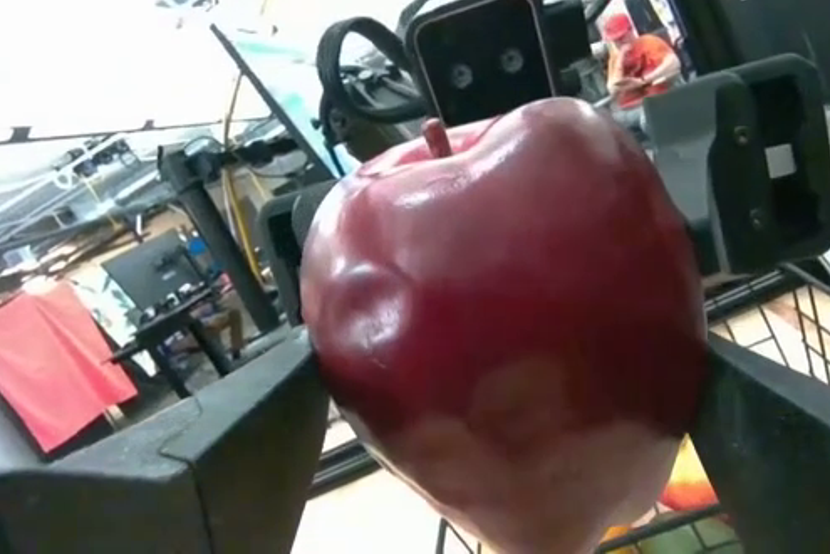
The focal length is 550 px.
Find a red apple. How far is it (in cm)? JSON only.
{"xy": [503, 291], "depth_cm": 7.8}
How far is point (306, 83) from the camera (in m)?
1.039
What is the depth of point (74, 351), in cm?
448.8
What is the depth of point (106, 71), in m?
3.503
